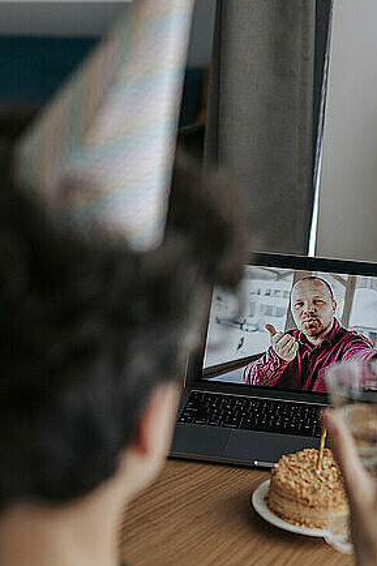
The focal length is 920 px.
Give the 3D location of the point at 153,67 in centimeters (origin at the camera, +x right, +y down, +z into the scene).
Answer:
(-2, -13, 56)

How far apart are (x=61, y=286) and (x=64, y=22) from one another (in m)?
2.73

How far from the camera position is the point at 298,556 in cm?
110

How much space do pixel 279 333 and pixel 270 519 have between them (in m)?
0.44

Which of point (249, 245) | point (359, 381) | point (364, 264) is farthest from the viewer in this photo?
point (364, 264)

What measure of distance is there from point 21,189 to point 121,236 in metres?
0.06

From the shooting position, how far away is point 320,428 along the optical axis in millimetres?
1382

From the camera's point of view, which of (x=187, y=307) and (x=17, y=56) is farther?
(x=17, y=56)

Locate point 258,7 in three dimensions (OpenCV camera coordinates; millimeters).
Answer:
(143, -559, 1870)

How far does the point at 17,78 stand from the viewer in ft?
10.6

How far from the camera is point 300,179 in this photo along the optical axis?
191cm

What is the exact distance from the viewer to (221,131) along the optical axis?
195 centimetres

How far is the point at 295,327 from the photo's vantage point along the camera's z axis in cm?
152

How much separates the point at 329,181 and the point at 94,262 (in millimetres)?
1503

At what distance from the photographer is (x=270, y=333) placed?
5.00 feet

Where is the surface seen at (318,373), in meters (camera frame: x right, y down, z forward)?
(0.21, 0.15, 1.50)

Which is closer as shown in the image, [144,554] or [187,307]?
[187,307]

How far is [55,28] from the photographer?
3098 mm

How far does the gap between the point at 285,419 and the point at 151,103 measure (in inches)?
36.2

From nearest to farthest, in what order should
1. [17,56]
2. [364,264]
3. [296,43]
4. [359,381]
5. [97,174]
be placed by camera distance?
[97,174] → [359,381] → [364,264] → [296,43] → [17,56]

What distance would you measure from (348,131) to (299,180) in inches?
6.0

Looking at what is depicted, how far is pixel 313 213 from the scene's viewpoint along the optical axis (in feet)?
6.52

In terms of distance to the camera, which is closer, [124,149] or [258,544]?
[124,149]
